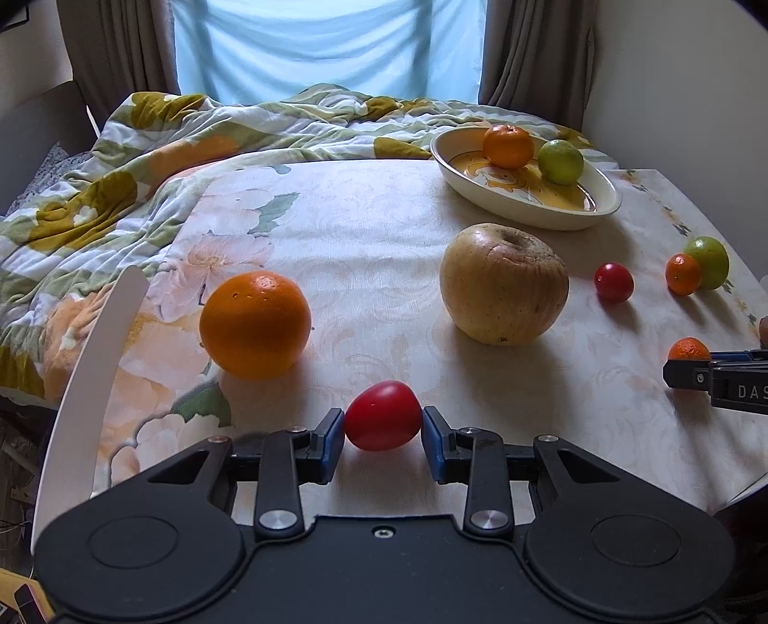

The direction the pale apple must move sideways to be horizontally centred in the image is left.
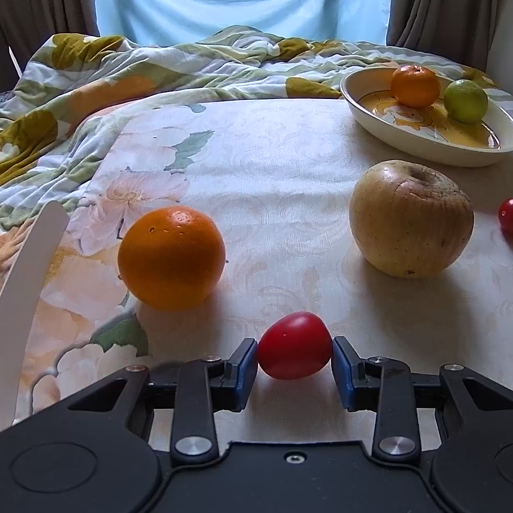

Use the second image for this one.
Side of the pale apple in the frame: right.
